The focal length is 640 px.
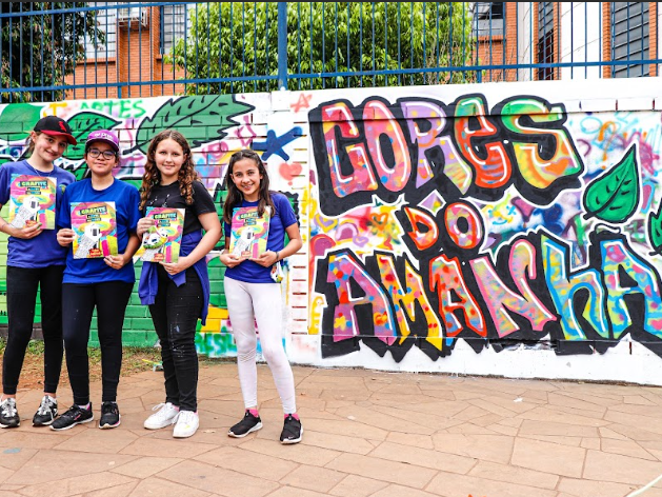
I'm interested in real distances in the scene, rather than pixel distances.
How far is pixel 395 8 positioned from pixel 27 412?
5232 mm

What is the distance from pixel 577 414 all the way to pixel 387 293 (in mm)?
1915

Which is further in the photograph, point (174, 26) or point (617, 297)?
point (174, 26)

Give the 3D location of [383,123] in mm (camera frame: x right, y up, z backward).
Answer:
(477, 1130, -5760)

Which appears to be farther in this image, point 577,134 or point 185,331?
point 577,134

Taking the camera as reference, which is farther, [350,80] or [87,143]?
[350,80]

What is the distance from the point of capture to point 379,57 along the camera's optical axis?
944 cm

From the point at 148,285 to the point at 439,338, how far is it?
2785 millimetres

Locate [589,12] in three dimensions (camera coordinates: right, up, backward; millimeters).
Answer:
(2677, 2443, -6565)

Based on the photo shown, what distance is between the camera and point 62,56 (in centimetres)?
652

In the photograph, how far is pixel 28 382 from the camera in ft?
16.8

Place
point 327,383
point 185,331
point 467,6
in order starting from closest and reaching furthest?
point 185,331 → point 327,383 → point 467,6

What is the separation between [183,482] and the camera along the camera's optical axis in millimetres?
3114

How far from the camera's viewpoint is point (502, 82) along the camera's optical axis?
5.58 meters

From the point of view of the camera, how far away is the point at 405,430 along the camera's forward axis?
403 centimetres

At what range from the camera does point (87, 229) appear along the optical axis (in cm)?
383

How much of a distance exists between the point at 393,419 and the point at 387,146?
255 centimetres

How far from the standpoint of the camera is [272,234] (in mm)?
3798

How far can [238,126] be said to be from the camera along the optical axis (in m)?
6.06

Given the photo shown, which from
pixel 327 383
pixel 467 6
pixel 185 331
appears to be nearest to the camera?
pixel 185 331

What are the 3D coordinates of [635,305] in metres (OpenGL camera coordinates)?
(2.56, -0.48, -5.35)

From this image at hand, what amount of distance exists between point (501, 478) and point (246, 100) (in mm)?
4152

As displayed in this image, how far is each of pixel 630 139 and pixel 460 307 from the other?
202cm
